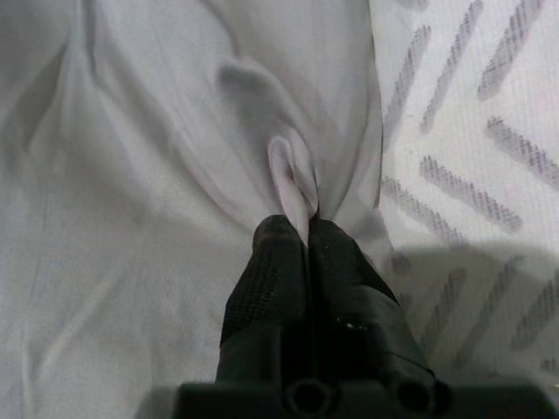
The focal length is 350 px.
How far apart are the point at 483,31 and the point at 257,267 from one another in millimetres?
83

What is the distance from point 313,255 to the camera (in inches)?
3.10

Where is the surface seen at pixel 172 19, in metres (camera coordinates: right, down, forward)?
(-0.033, -0.058, 0.110)

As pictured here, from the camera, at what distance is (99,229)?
4.22 inches

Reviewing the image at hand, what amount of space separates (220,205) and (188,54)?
0.155 feet

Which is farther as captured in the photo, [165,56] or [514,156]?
[165,56]

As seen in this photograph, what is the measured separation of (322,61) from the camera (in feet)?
0.34

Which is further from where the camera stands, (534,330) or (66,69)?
(66,69)

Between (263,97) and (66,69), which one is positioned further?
(66,69)

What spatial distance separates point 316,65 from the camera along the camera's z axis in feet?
0.34

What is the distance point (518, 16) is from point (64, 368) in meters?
0.15

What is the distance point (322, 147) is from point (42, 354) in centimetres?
9.8

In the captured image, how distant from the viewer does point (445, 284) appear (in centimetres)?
10.3

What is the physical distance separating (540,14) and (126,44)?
0.389 ft

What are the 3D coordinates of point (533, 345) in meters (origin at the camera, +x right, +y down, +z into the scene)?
(0.066, 0.036, 0.092)

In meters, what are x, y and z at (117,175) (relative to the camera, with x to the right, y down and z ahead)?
(-0.052, -0.010, 0.113)

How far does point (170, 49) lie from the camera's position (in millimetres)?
111

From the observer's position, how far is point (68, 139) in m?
0.12

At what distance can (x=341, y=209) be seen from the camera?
10.7 cm

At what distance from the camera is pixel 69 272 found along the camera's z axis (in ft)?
0.34

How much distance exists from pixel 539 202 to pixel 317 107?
0.06 metres
